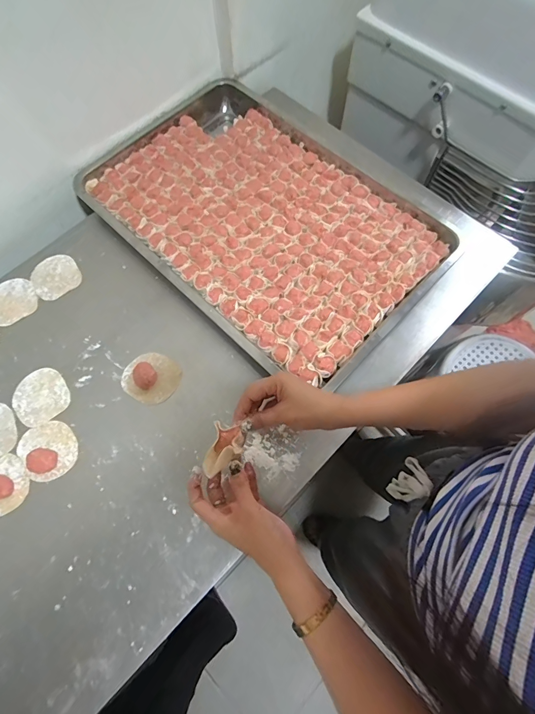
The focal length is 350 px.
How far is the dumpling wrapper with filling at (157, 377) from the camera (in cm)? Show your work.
Edge pixels: (121, 378), (181, 378)
Actual size ~ 9.3 cm
Apparent size = 181 - 121 = 60 px
Depth = focal length * actual size / apparent size = 350 * 9.3 / 60 = 54.3 cm
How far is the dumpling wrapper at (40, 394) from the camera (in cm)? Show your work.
Edge pixels: (14, 413), (64, 379)
Actual size ~ 9.2 cm
Apparent size = sqrt((64 - 14)**2 + (413 - 379)**2) = 60 px
Depth = focal length * actual size / apparent size = 350 * 9.2 / 60 = 53.7 cm
